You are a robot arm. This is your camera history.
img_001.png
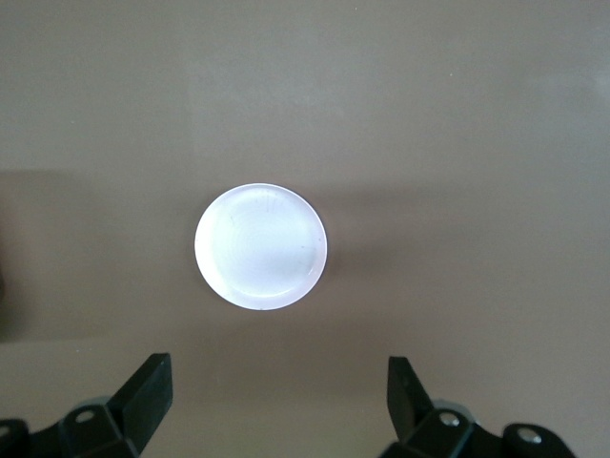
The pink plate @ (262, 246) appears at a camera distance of five hundred thirty-two millimetres.
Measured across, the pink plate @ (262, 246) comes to one hundred eighty-six millimetres.
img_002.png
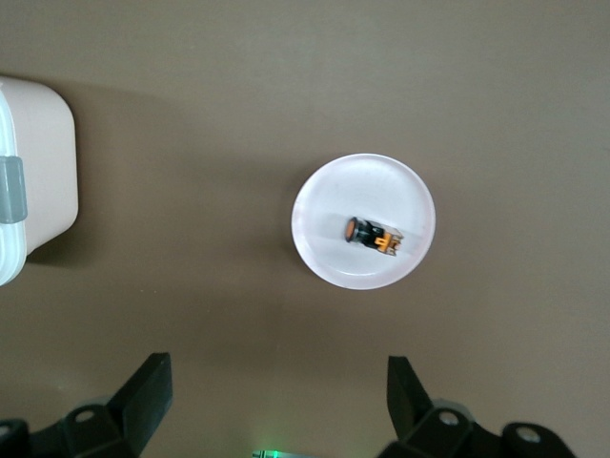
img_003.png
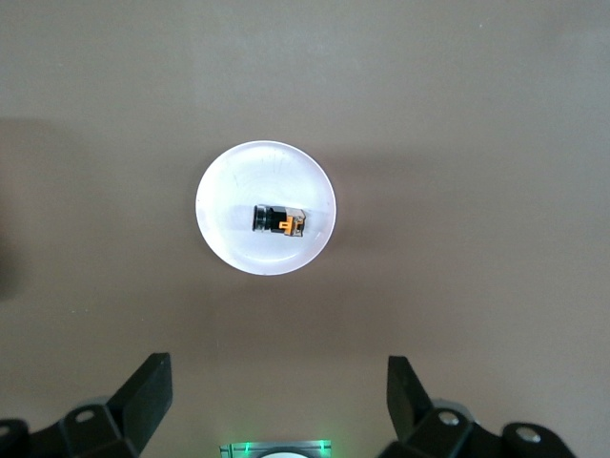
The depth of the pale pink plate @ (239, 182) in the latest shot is four hundred eighty-nine millimetres.
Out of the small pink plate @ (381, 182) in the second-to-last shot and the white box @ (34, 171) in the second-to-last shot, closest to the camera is the white box.
